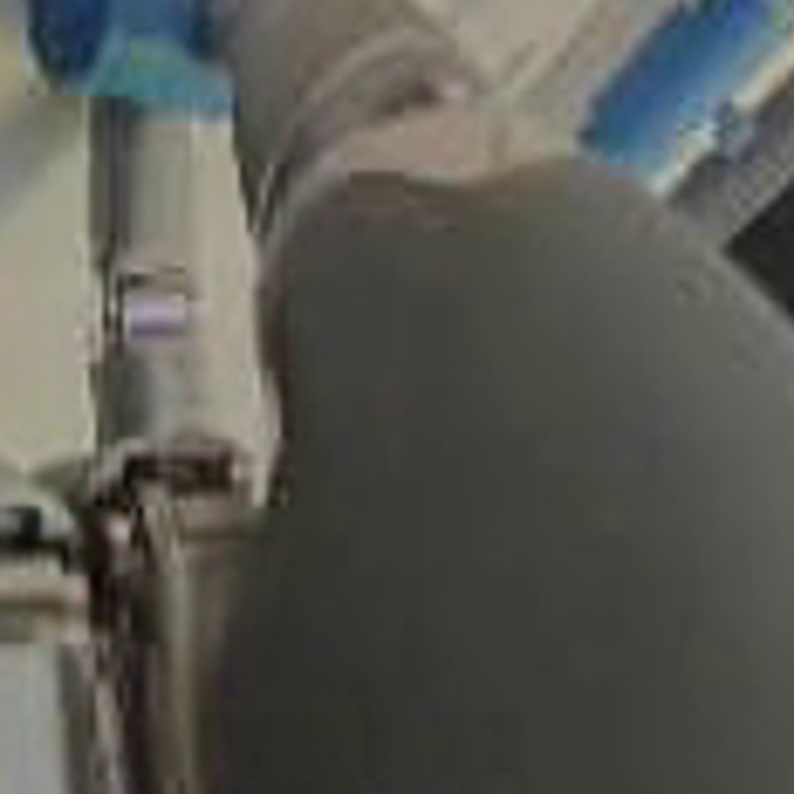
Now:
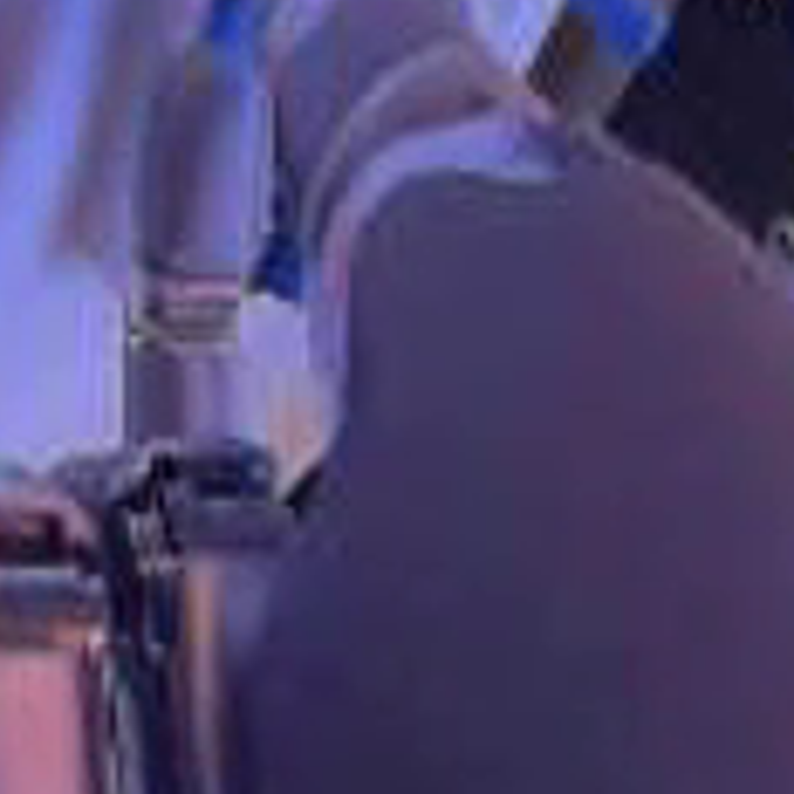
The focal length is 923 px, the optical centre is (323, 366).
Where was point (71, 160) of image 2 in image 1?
out of view
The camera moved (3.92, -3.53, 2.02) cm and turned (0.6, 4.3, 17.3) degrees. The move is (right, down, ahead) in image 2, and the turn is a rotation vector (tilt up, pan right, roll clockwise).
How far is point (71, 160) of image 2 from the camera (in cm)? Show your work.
Match in image 1: out of view, so can't triangulate
Estimated depth ~ 14.1 cm
